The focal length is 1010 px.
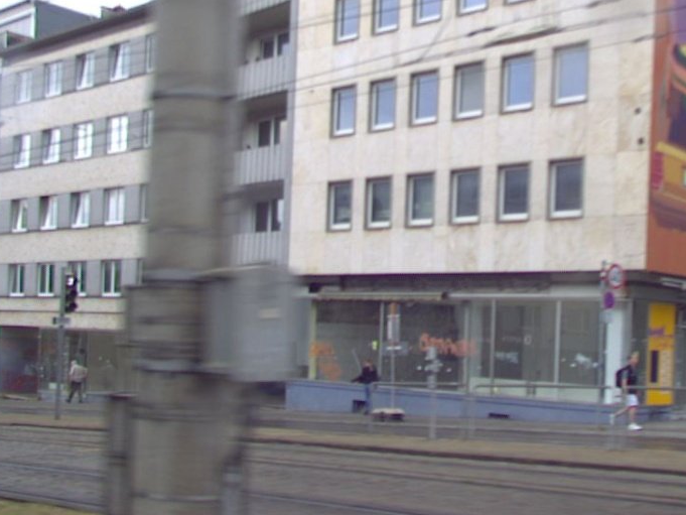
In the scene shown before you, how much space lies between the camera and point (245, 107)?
467cm

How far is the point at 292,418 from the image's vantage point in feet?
97.9

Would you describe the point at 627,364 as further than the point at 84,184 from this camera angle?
No

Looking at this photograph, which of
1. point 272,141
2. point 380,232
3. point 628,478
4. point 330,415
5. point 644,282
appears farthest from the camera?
point 272,141

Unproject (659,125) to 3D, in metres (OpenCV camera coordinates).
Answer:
(7.43, -3.01, 23.51)

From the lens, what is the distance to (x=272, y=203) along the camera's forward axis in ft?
113

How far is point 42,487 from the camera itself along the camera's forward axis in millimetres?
10619

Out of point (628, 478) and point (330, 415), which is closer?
point (628, 478)

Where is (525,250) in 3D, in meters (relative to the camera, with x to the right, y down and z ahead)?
(4.59, -0.17, 25.19)

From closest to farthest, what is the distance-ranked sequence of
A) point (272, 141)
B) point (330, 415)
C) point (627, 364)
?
point (627, 364) → point (330, 415) → point (272, 141)

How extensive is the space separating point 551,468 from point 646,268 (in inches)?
452

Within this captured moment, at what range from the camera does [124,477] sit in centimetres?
1162

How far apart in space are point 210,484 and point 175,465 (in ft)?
7.03

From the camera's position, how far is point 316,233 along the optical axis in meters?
30.6

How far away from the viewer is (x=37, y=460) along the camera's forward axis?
13.9 meters

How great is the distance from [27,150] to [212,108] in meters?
42.0

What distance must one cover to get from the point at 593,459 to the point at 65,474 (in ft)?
21.8

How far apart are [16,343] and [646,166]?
106 feet

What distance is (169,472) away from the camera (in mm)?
12256

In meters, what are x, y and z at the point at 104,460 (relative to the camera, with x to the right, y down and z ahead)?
(-3.24, 2.69, 13.68)

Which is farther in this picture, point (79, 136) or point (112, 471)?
point (79, 136)

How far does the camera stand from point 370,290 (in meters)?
30.2

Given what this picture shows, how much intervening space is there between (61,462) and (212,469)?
8.47ft
